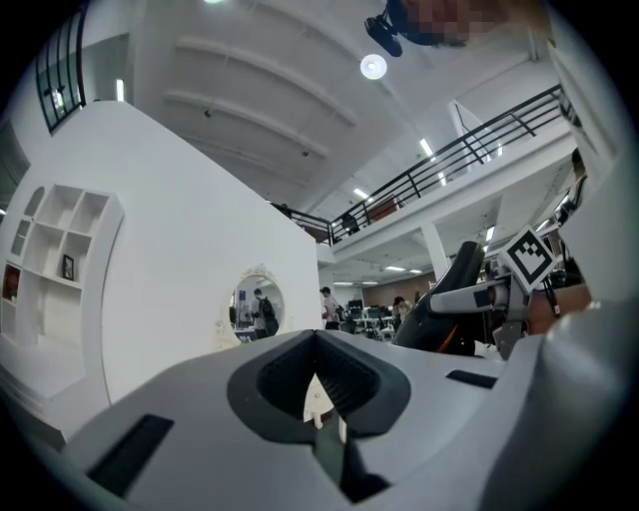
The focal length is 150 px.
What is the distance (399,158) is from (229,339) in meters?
6.047

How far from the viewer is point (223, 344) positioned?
86.0cm

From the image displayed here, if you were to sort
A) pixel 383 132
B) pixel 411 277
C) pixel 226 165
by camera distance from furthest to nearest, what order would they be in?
pixel 411 277 > pixel 226 165 > pixel 383 132

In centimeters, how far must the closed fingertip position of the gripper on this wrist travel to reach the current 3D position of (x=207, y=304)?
114.0

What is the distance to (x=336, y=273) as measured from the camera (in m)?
5.484

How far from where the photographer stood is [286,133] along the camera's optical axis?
12.464ft

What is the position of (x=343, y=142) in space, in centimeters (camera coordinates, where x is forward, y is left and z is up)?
(412.5, -86.7, 362.8)

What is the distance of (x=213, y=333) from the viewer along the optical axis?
84.9cm

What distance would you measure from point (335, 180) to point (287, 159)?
1868 millimetres

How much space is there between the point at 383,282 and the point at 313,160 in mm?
5813

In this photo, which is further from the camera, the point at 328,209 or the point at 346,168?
the point at 328,209

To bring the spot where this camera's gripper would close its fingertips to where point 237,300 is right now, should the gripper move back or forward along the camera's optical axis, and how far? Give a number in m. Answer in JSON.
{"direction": "forward", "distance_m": 0.934}

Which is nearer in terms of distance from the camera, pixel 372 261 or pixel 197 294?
pixel 197 294

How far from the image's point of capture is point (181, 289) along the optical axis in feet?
2.666

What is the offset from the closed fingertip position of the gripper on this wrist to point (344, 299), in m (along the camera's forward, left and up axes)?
(6.013, -1.171, -1.836)

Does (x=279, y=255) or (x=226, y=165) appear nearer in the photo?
(x=279, y=255)

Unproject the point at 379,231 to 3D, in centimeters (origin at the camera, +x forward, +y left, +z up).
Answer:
(312.9, -137.8, 52.8)

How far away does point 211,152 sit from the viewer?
3.916m

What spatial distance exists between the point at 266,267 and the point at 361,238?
2763mm

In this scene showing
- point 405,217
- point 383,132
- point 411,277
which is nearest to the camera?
point 405,217

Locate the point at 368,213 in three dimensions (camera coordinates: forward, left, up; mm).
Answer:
(3521, -1279, 1038)

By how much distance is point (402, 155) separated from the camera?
4025 millimetres

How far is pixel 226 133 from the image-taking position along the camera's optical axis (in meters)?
3.546

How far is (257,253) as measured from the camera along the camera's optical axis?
1.269 m

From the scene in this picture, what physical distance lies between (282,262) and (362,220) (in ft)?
10.924

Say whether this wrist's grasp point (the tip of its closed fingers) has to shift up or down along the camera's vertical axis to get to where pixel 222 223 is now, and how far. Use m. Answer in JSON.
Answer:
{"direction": "up", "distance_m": 0.328}

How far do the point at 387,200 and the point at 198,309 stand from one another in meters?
3.767
